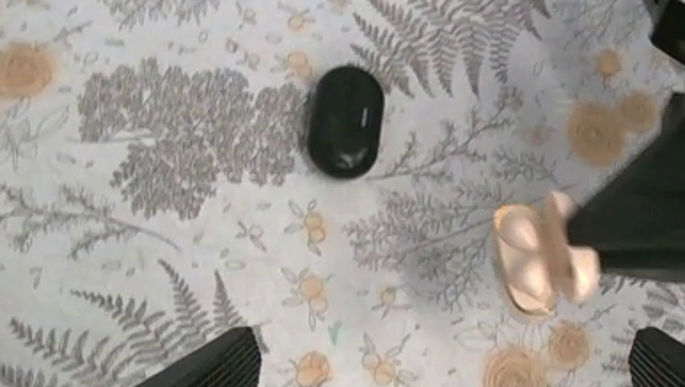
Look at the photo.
The camera depth at the point at [281, 4] is 463 mm.
The distance between the lens and the point at [327, 105] is 427 mm.
Looking through the camera, the point at [348, 371] is about 407 mm away.
The point at [188, 162] is at a depth of 423 mm.
Relative to the camera, the point at [220, 290] sits at a depth of 406 mm.
The depth of the point at [203, 22] is 449 mm.
